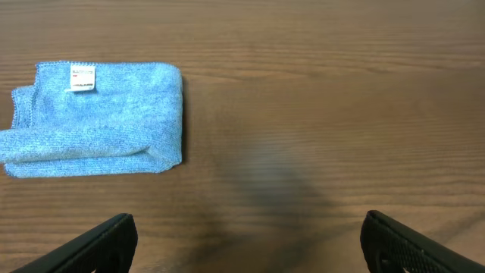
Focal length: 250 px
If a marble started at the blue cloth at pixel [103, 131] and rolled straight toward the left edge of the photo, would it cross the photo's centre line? no
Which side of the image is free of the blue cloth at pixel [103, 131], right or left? right
